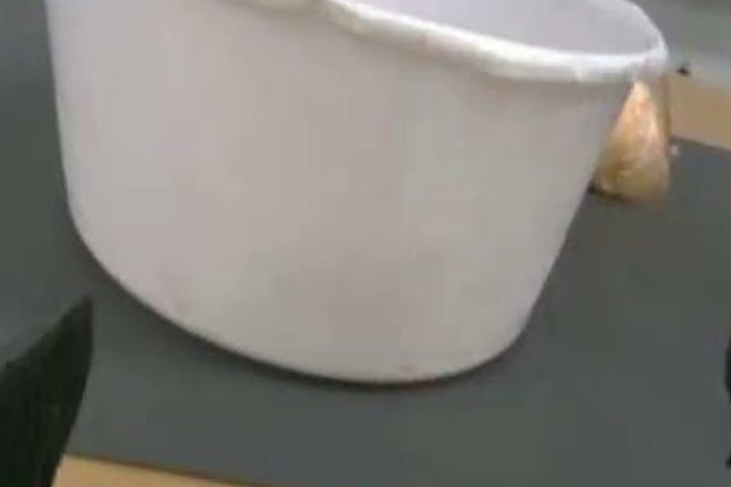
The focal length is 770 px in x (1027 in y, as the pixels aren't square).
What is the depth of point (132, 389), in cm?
22.7
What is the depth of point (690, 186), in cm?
50.2
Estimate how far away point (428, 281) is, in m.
0.232
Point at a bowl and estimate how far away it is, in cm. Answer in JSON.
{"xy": [302, 130], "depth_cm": 20.2}
